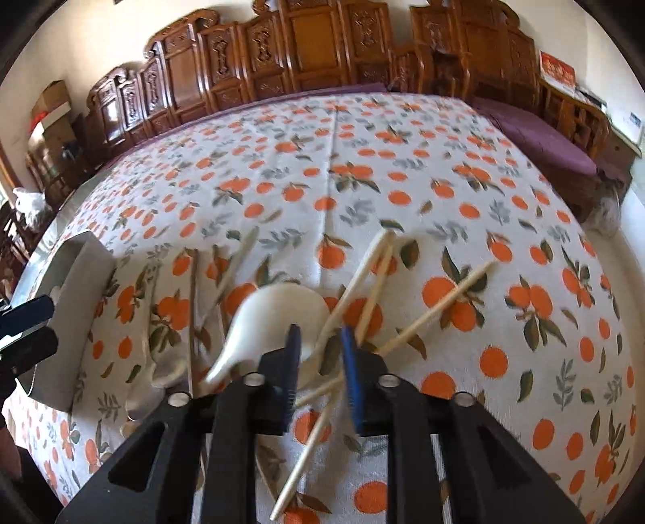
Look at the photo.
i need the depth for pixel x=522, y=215 It's roughly 18 centimeters from the lens.
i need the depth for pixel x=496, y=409 It's roughly 10 centimeters from the lens.
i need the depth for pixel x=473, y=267 It's roughly 16 centimeters from the lens.
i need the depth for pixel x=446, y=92 It's roughly 57 centimeters from the lens.
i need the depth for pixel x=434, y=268 It's roughly 16 centimeters from the lens.
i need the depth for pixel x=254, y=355 It's roughly 13 centimeters from the lens.
